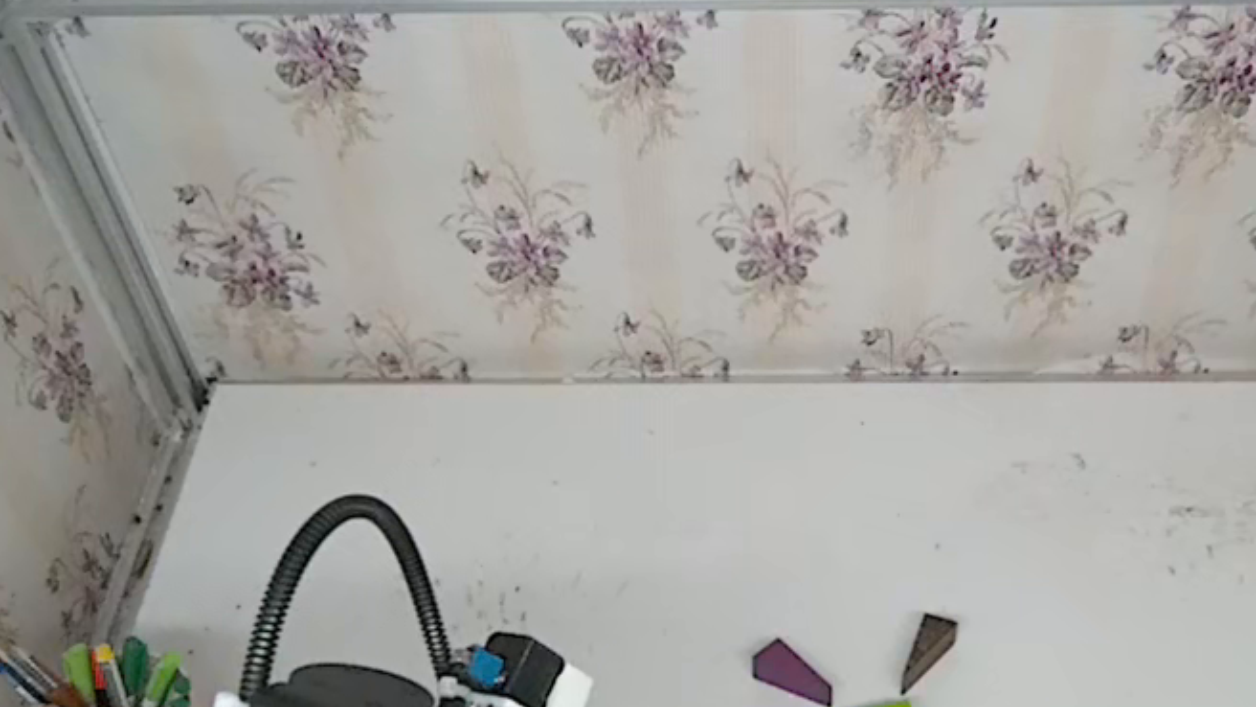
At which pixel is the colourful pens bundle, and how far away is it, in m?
(100, 706), 0.902 m
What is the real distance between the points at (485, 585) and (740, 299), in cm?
32.9
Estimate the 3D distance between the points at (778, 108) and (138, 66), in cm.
47.0
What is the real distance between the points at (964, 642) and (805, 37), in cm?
46.4
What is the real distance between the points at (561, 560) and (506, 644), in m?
0.483
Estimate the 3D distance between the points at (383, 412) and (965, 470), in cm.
51.6
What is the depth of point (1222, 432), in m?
1.228
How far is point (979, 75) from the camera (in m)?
1.057
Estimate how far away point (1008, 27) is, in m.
1.028
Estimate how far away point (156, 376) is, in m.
1.203
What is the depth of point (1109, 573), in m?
1.109
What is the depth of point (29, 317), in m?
1.036
